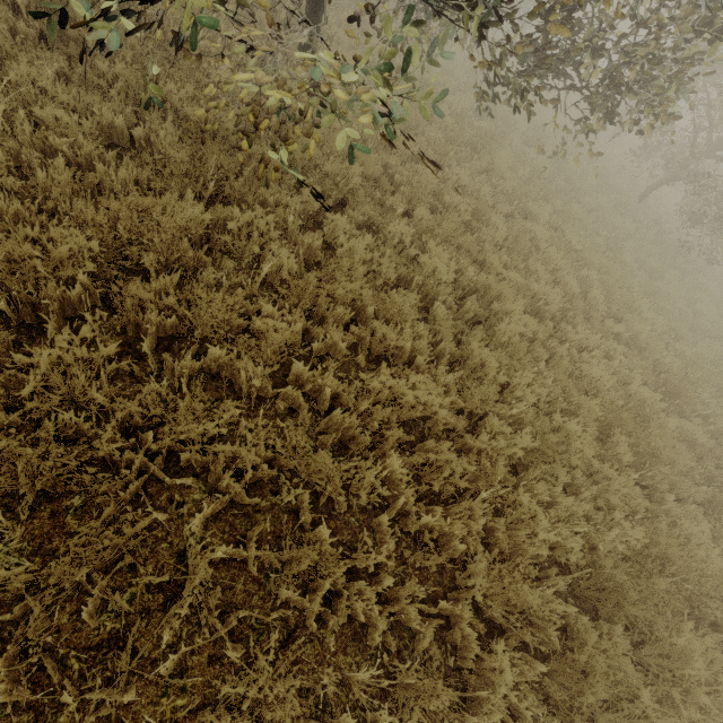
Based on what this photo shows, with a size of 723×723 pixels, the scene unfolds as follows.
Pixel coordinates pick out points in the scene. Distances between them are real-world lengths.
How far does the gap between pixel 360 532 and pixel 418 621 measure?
800 millimetres

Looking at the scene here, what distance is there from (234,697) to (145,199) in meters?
3.98

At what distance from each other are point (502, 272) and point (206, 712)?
6694mm

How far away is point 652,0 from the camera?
4648 mm

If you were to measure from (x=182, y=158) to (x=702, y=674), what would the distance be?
24.2 feet

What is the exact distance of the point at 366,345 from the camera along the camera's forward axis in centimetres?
429

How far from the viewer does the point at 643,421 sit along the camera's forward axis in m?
5.99

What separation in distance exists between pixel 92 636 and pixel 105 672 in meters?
0.22

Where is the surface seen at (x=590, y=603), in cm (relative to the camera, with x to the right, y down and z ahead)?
(250, 265, 395)

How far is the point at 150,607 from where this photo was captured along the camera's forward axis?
2352mm

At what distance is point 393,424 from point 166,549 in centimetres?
222

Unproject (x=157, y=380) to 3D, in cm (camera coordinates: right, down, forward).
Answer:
(-176, 16, 312)

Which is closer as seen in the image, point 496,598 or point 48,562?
point 48,562

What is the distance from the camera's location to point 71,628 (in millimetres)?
2148

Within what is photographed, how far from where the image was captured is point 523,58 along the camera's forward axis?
204 inches

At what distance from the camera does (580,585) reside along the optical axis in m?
4.01

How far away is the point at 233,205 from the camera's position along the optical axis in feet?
14.2

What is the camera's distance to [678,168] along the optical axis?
41.7 feet

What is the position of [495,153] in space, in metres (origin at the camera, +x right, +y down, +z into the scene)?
(3.51, -5.46, 9.47)

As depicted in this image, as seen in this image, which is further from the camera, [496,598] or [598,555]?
[598,555]

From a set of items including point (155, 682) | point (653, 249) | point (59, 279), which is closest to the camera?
point (155, 682)

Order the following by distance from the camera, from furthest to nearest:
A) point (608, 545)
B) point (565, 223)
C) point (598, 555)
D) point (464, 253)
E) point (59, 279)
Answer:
1. point (565, 223)
2. point (464, 253)
3. point (608, 545)
4. point (598, 555)
5. point (59, 279)

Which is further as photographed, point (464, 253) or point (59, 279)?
point (464, 253)
